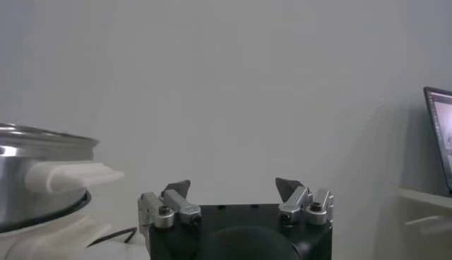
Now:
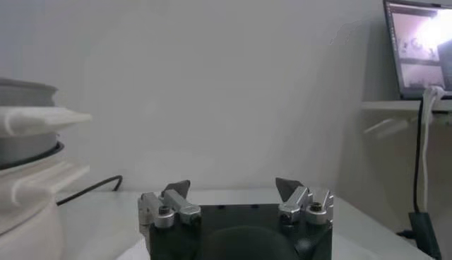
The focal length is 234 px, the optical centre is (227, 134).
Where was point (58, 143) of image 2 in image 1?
[86, 193]
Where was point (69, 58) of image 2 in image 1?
[116, 107]
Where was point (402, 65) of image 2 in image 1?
[449, 156]
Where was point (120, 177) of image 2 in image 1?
[134, 229]
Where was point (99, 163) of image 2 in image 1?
[117, 210]
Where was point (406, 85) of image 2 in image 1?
out of view
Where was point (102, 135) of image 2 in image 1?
[127, 182]
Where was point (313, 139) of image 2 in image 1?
[344, 221]
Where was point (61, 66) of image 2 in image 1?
[107, 113]
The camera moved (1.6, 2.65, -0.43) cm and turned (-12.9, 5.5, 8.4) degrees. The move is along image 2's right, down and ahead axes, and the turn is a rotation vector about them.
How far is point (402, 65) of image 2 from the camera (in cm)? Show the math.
Match in image 1: (449, 156)
Lens distortion: small
Without the rotation = (449, 156) rotated by (12.9, -5.5, -8.4) degrees = (410, 74)
Shift in y = 74 - 65 = 9 px, too small to triangulate
Depth ≈ 58.6 cm
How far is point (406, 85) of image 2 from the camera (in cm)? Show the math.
Match in image 1: out of view, so can't triangulate
Depth ≈ 57.6 cm
